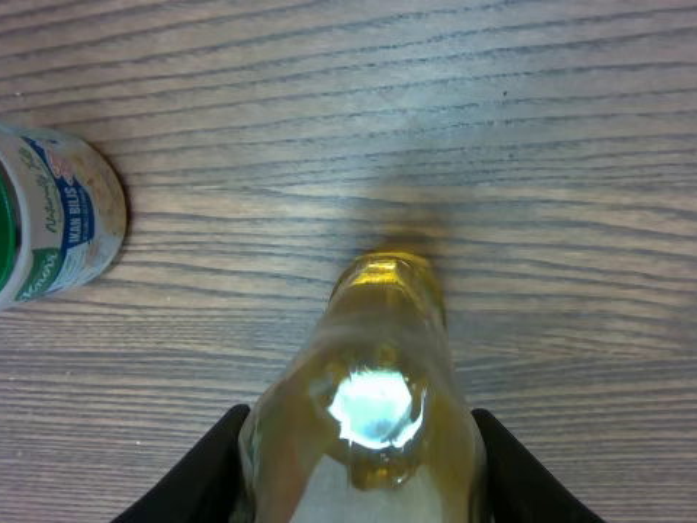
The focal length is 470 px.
> Check whether the distance from the camera to point (289, 256) exceeds 20 inches. Answer yes or no.
No
> Point (524, 67) is how far from the camera (inches)? Number only.
7.0
> At what distance from the camera does point (267, 156) appear (inches)? Number only.
7.6
> please estimate depth for point (343, 166)
[inches] Number only.
7.5
> How far into the scene is point (339, 263), counting from the camera (inches)? Number only.
7.8
> Please tell me the depth of point (431, 148) as seen from the camera. [inches] Number only.
7.3
> Tell me the distance between the camera and point (347, 132). [inches] Number only.
7.4
> Point (267, 156) is how far from point (289, 256) (inches)? Number only.
1.7
